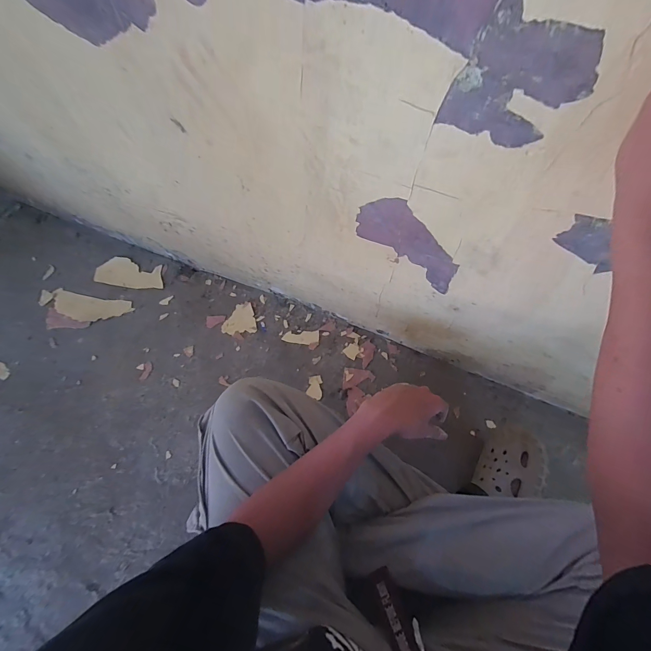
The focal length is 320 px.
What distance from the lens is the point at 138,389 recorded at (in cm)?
72.4

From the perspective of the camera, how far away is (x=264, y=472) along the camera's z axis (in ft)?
1.464

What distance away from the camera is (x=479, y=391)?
2.306 ft

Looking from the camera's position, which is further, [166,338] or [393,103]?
[166,338]

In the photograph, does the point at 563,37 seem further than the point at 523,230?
No

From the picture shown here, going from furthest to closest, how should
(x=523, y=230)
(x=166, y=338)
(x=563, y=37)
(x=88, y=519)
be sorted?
1. (x=166, y=338)
2. (x=88, y=519)
3. (x=523, y=230)
4. (x=563, y=37)

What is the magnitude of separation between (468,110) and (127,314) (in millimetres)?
825

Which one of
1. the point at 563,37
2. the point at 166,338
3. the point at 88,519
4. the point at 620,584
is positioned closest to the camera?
the point at 563,37

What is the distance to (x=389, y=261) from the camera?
1.608 ft

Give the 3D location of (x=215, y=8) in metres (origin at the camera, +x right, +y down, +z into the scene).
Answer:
(-0.095, -0.275, 0.279)

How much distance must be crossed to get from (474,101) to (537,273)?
8.85 inches

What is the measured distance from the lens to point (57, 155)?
2.019 ft

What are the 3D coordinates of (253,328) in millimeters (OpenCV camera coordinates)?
(-172, 7, 767)

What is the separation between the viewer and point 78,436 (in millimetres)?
700

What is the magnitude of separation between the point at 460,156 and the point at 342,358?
489 millimetres

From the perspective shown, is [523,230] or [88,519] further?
[88,519]

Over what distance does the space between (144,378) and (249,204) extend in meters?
0.483

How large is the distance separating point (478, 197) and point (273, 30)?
243mm

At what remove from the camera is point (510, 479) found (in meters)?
0.549

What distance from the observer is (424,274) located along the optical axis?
19.05 inches

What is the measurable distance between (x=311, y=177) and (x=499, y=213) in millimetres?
222

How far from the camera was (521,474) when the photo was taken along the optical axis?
1.804 feet

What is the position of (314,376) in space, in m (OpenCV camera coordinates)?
(-0.024, 0.113, 0.719)
